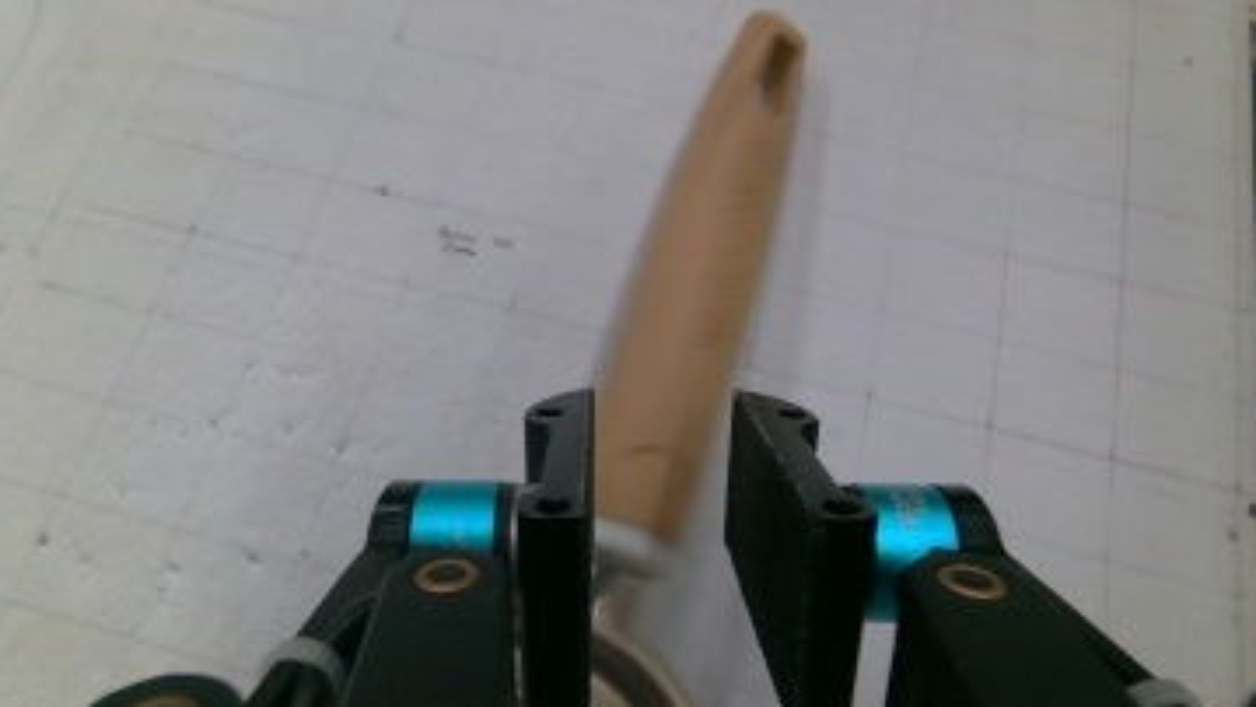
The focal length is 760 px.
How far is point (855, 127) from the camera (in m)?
0.167
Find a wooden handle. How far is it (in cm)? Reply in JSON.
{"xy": [666, 386], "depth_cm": 12.7}
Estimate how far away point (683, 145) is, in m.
0.165
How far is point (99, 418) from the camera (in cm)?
14.4
